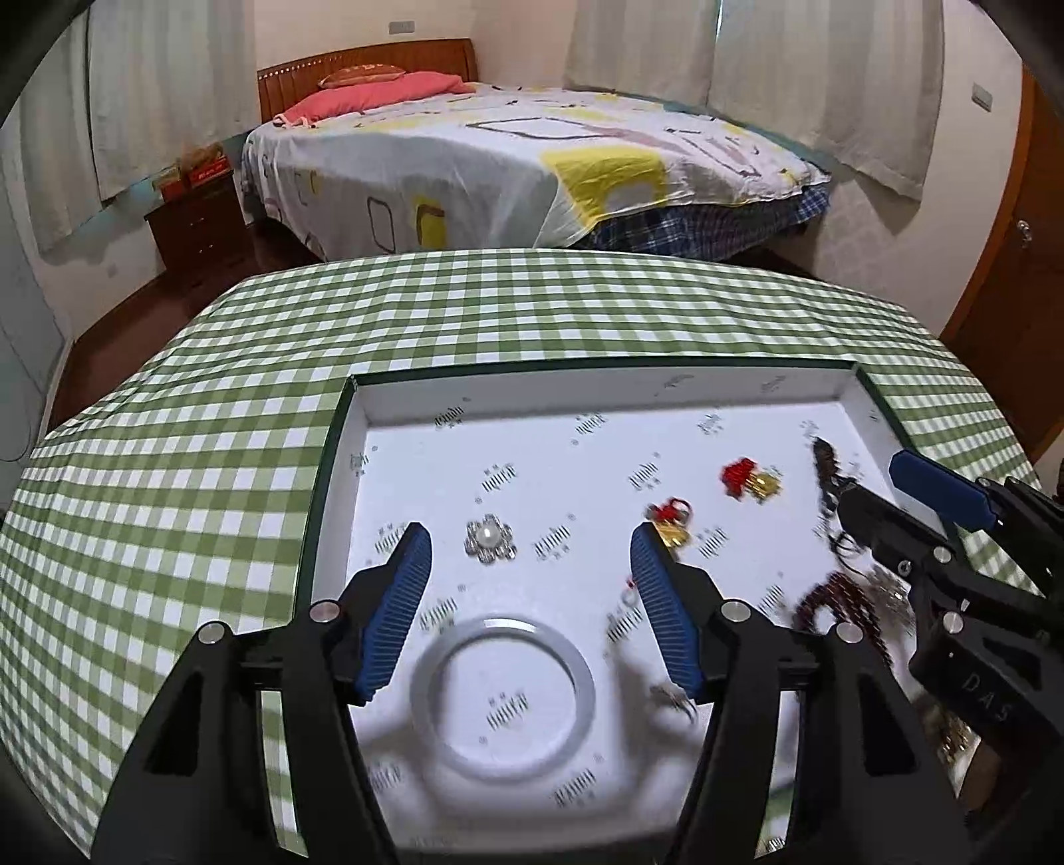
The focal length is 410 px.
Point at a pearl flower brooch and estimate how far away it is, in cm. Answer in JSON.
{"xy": [489, 539], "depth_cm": 17.7}
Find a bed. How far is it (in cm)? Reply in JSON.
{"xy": [532, 166], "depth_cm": 37.9}
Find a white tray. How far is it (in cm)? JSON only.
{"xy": [598, 393], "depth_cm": 22.1}
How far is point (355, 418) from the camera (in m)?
0.20
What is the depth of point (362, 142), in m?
0.59
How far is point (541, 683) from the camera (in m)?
0.14
